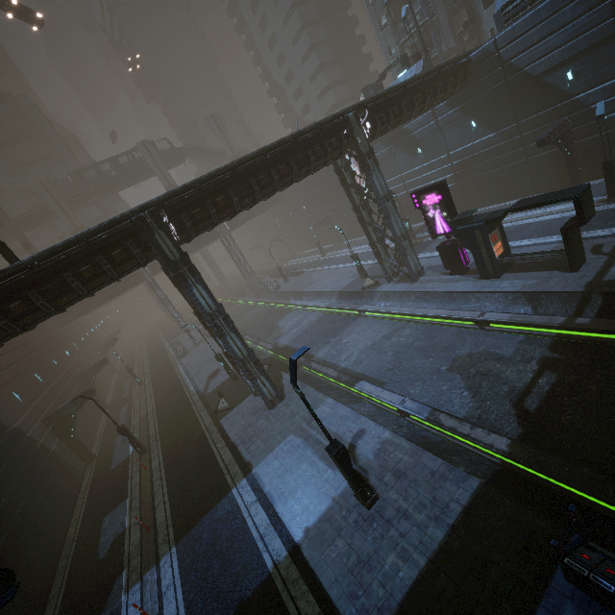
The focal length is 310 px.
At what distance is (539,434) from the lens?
33.5 ft

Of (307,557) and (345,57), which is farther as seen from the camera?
(345,57)

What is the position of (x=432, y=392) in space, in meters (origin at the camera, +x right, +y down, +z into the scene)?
(5.76, 3.91, 14.13)

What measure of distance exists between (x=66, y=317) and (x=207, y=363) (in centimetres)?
2420

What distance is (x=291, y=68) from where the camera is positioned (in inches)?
2178

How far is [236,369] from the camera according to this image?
62.8 feet

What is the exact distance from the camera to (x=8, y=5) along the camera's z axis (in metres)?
35.0

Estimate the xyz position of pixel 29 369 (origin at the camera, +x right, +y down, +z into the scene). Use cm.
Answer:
(-2388, 532, 2639)

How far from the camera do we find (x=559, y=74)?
67.6ft

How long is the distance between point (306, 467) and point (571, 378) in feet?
34.9

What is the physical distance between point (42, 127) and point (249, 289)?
49742mm

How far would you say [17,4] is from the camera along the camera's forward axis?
116ft

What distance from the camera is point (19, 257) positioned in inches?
2314

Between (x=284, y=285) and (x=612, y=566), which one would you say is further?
(x=284, y=285)

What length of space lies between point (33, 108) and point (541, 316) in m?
83.4

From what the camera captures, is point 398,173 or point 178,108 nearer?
point 398,173

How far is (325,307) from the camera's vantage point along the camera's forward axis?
28969 mm

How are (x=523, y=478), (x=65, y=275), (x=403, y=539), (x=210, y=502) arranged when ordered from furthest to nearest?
(x=210, y=502)
(x=65, y=275)
(x=523, y=478)
(x=403, y=539)

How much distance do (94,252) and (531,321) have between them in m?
19.2

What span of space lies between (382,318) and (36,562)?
2284 cm

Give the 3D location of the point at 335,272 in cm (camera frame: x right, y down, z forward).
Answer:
(331, -410, 3594)

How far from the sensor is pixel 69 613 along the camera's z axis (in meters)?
12.2

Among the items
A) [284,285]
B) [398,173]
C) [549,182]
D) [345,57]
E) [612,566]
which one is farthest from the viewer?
[345,57]
